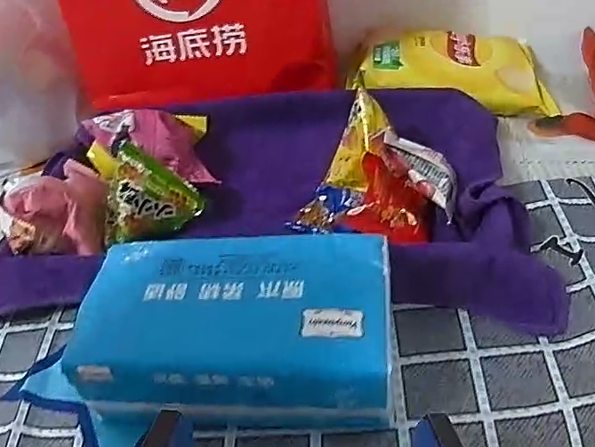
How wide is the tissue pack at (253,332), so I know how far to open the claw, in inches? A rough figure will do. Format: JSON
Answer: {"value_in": 4}
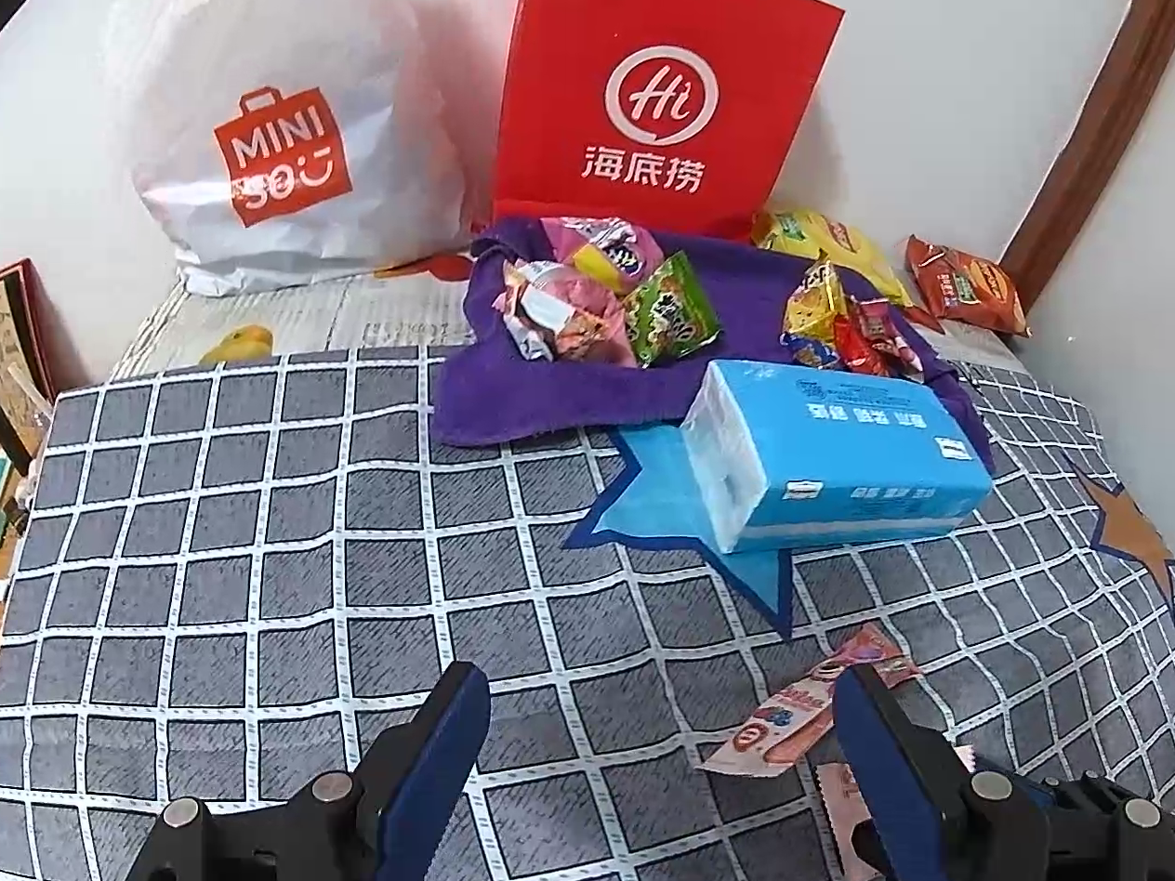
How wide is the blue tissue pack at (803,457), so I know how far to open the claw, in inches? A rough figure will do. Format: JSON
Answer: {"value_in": 4}
